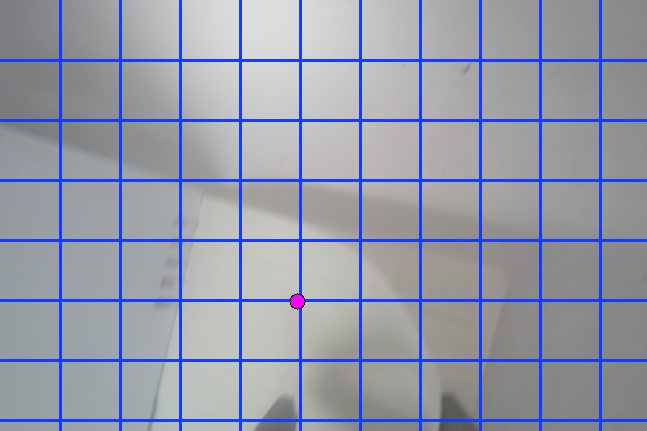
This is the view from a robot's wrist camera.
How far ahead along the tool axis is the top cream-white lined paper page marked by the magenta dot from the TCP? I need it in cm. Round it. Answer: 3 centimetres.
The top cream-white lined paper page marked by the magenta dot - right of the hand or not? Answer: No.
